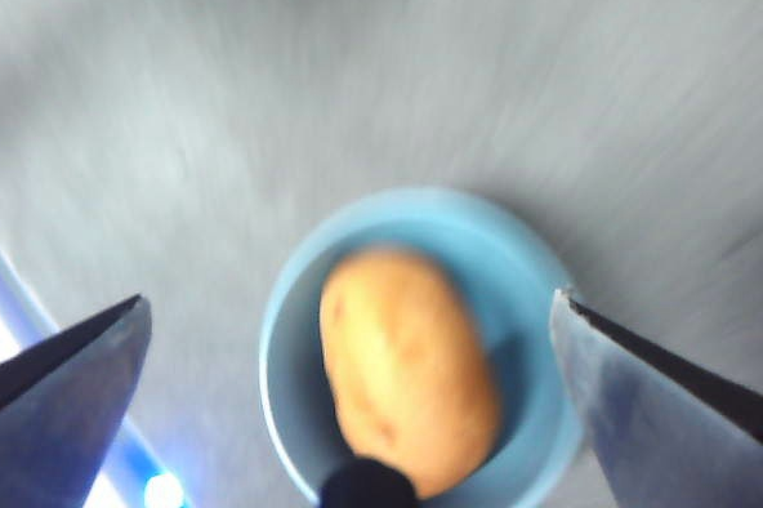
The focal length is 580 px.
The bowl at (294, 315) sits 0.110 m from the gripper's fingertips.
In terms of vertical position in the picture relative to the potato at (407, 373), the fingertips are further up.
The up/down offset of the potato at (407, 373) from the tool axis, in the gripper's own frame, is 0.065 m down.
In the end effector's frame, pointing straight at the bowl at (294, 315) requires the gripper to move down.
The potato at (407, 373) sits 0.090 m from the gripper's fingertips.
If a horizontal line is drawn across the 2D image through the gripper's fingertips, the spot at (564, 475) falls below it.
